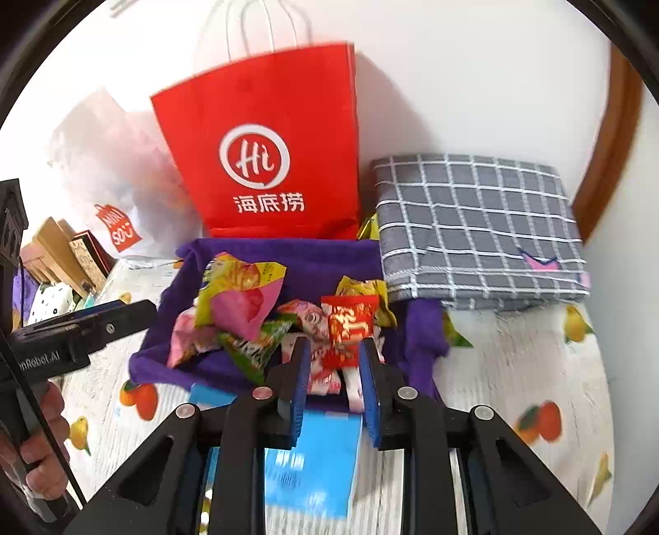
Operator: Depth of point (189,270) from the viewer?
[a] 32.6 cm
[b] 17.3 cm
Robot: a
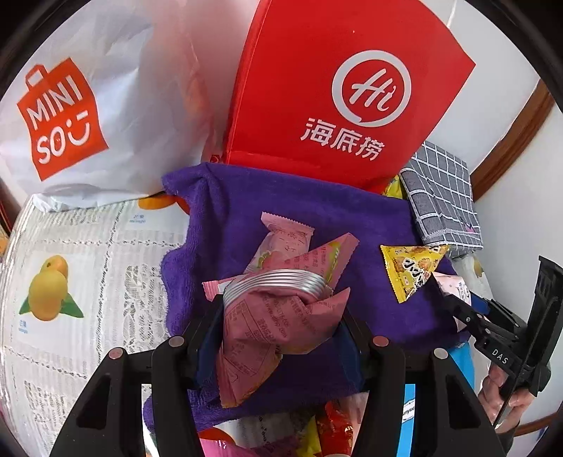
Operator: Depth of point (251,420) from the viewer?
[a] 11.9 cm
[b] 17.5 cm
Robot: a
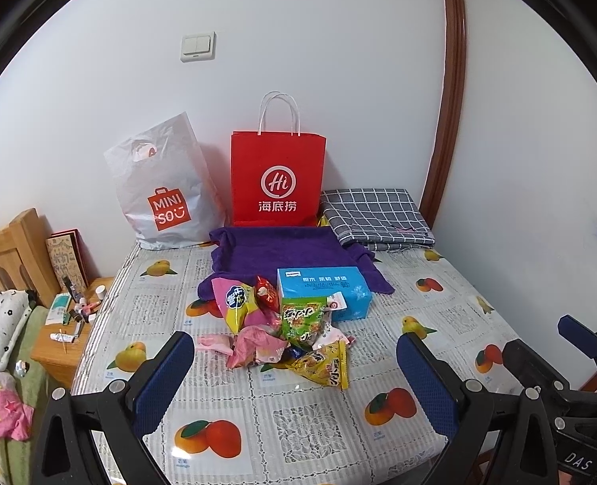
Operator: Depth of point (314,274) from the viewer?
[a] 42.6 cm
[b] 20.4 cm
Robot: a
